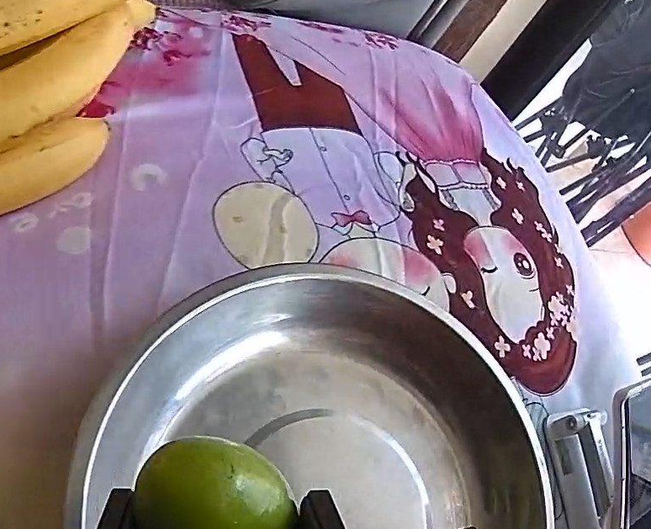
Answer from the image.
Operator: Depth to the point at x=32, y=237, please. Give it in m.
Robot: Seen from the camera, the point at x=32, y=237 lies at a depth of 0.223 m.
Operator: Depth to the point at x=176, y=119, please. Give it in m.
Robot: Seen from the camera, the point at x=176, y=119 lies at a depth of 0.306 m.
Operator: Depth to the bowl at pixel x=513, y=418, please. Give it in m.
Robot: Seen from the camera, the bowl at pixel x=513, y=418 lies at a depth of 0.257 m.
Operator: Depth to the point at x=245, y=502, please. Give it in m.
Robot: Seen from the camera, the point at x=245, y=502 lies at a depth of 0.096 m.
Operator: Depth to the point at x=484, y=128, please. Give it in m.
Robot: Seen from the camera, the point at x=484, y=128 lies at a depth of 0.457 m.
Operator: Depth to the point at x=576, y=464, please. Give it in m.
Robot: Seen from the camera, the point at x=576, y=464 lies at a depth of 0.301 m.
